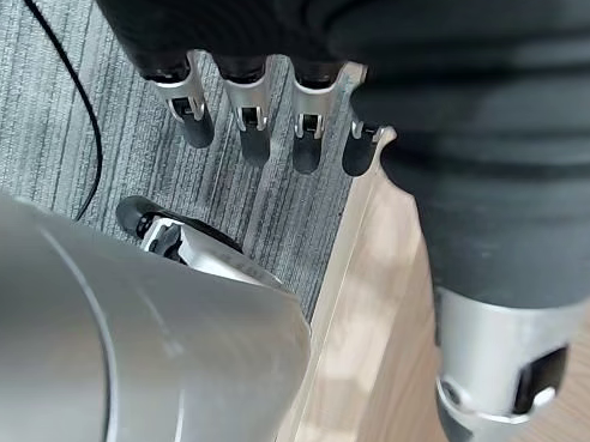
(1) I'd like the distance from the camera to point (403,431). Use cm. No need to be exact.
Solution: Its depth is about 61 centimetres.
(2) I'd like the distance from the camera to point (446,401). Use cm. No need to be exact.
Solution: Its depth is about 8 centimetres.
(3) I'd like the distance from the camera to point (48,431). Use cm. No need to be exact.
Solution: Its depth is about 6 centimetres.
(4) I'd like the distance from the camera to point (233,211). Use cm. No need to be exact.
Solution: Its depth is about 56 centimetres.
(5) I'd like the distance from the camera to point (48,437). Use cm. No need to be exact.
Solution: Its depth is about 6 centimetres.
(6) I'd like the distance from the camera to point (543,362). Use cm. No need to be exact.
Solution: Its depth is about 7 centimetres.
